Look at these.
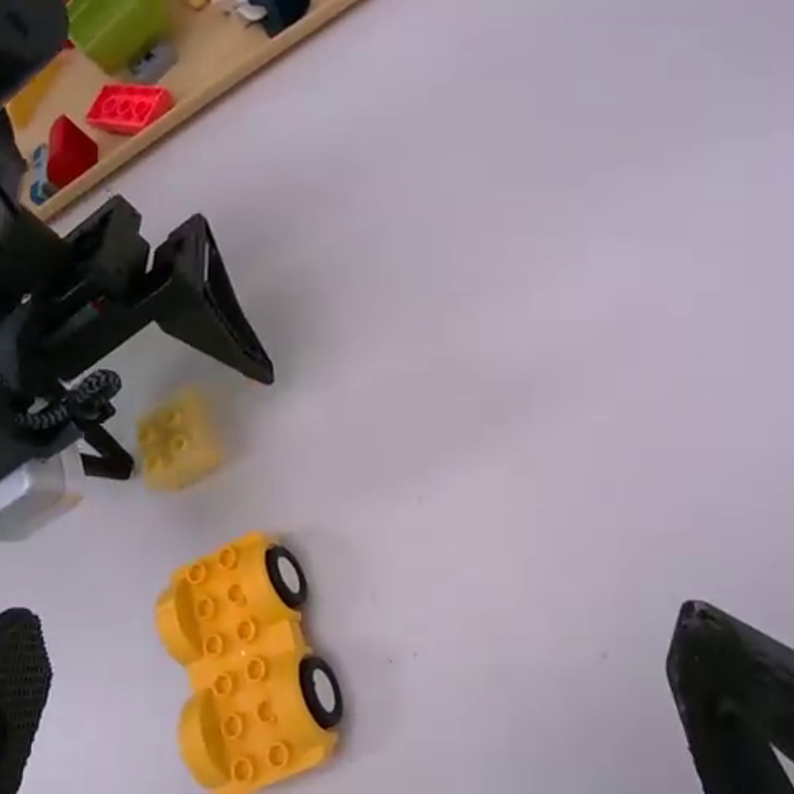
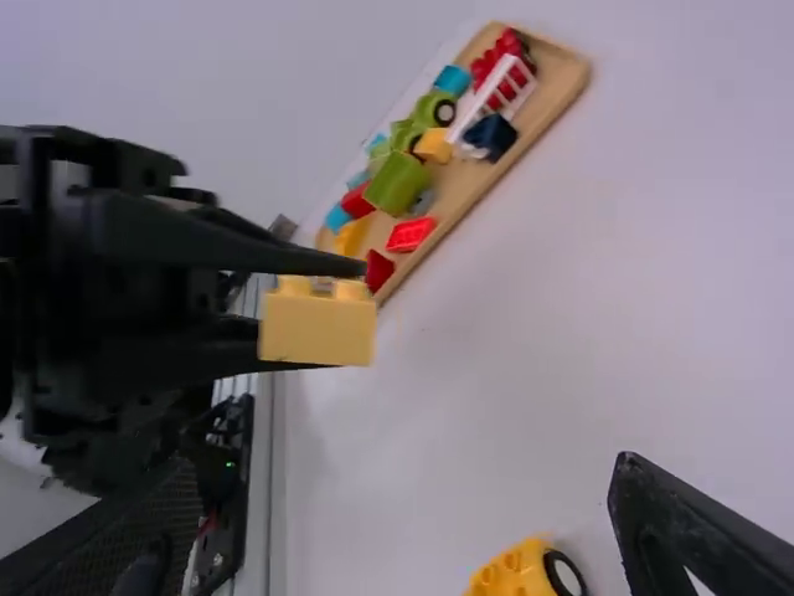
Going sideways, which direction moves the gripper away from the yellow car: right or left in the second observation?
left
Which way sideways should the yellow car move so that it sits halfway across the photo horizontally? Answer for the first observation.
right
